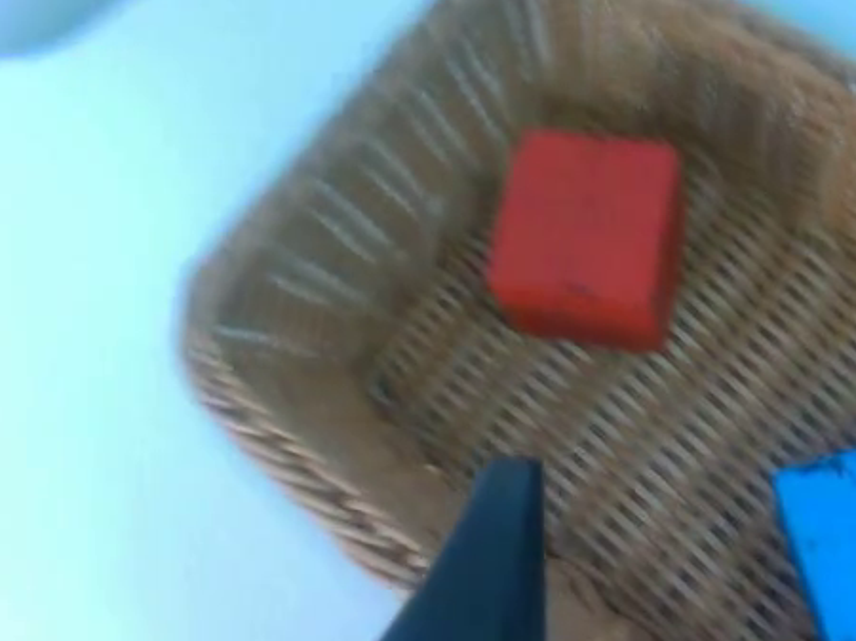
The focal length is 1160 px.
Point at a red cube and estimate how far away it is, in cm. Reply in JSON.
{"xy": [586, 236], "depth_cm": 33.7}
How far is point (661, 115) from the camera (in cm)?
39.9
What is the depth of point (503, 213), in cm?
34.5
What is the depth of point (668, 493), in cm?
35.6
